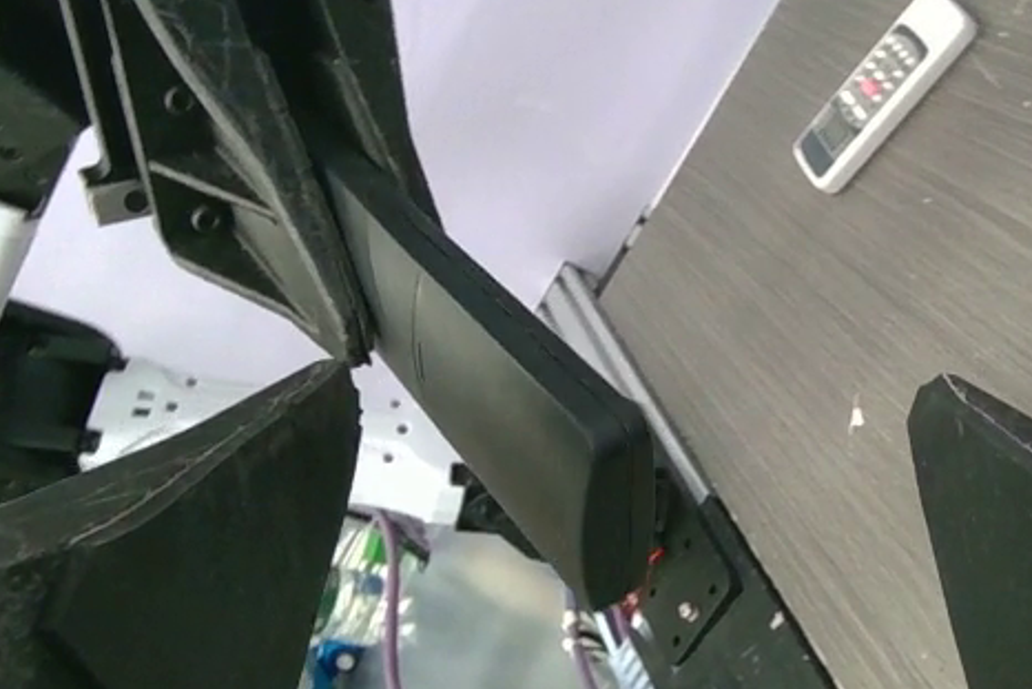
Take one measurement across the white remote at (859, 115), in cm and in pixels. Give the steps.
Actual span ≈ 13.2 cm
Edge pixels: (807, 176), (955, 5)
Apparent span = √((955 - 807)² + (176 - 5)²) = 226 px
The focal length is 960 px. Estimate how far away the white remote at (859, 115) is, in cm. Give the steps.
Depth = focal length · actual span / apparent span = 960 · 13.2 / 226 = 56.1 cm
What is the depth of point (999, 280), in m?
0.47
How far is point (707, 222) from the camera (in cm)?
71.3
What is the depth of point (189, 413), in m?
0.50
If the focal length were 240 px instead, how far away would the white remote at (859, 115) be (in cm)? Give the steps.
Depth = focal length · actual span / apparent span = 240 · 13.2 / 226 = 14.0 cm
